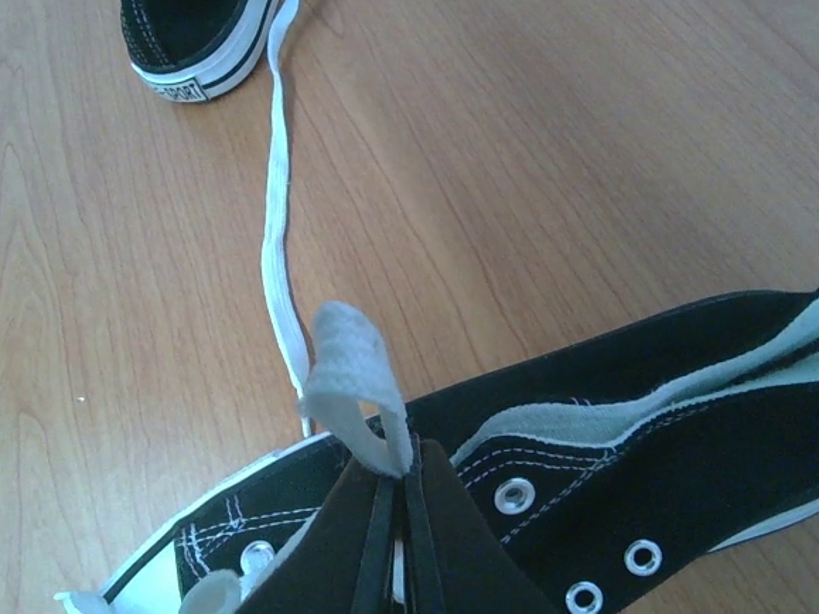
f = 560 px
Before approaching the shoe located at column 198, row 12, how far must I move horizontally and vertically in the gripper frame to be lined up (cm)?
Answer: left by 10.0 and up by 7.0
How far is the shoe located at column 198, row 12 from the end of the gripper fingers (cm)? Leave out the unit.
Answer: 25.6
